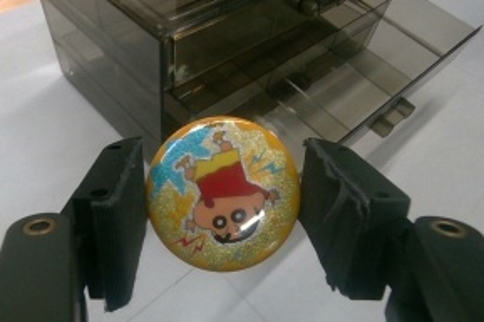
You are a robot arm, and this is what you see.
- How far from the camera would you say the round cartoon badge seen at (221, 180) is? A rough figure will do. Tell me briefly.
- Looks like 4 in.
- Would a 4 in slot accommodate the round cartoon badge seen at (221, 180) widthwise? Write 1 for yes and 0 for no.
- 1
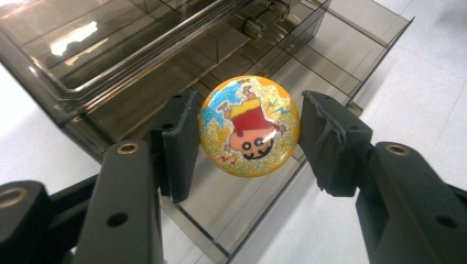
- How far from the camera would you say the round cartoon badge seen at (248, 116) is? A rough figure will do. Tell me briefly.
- Looks like 4 in.
